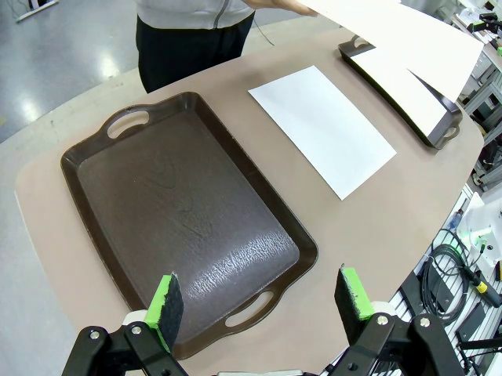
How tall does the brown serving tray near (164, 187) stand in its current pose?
2 centimetres
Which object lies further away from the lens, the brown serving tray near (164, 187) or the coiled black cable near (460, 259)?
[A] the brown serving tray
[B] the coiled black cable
[B] the coiled black cable
